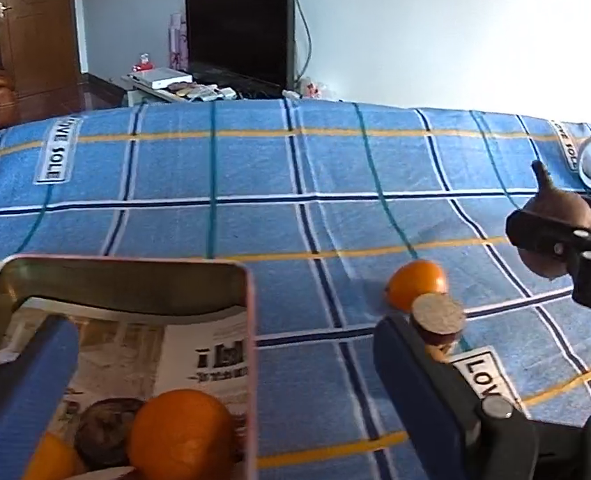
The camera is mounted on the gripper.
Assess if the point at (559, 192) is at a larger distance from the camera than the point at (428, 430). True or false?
true

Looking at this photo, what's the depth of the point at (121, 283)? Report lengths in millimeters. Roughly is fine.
233 mm

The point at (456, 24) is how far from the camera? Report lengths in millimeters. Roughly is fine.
1197 mm

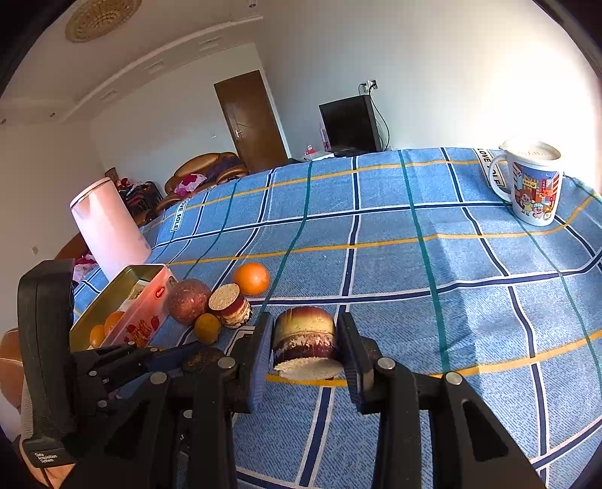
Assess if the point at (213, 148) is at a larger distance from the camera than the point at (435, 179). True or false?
true

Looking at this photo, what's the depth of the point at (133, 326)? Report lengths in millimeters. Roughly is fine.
198 mm

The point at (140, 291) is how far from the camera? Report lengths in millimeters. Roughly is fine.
314 mm

